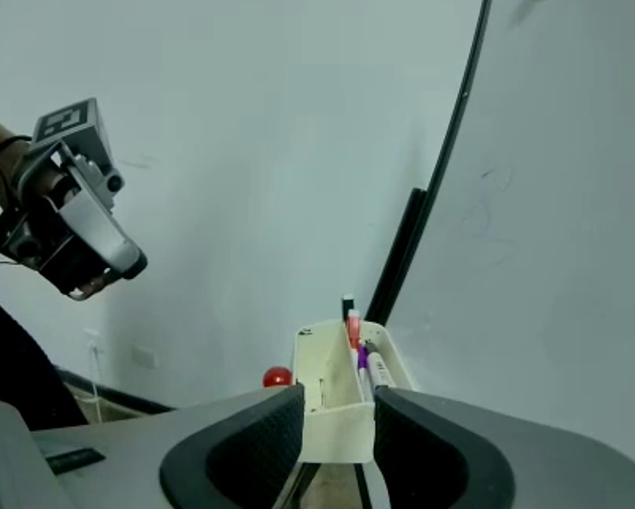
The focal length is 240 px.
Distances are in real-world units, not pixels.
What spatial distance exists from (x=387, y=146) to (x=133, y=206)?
0.754 m

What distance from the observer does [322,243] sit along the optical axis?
68.9cm

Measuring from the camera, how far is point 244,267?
695mm

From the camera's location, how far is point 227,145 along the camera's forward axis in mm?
601

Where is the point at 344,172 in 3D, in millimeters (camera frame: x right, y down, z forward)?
(71, -226, 637)

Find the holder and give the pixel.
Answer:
(327, 376)

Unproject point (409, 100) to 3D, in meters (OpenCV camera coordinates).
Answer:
(0.250, -0.439, 0.585)

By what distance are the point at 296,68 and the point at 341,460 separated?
78.7cm

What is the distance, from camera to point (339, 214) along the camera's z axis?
669mm

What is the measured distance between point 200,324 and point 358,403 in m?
0.724

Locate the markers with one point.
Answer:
[363,357]

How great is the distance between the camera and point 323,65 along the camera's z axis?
1.815ft

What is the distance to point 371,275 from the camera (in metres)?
0.725

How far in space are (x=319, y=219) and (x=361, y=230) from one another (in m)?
0.128

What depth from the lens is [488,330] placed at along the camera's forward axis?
0.400ft

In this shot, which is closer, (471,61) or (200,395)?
(471,61)

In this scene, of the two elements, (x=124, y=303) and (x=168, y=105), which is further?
(x=124, y=303)

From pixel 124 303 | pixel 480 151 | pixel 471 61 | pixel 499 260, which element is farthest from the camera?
pixel 124 303

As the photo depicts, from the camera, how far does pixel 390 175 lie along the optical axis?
64.4 cm
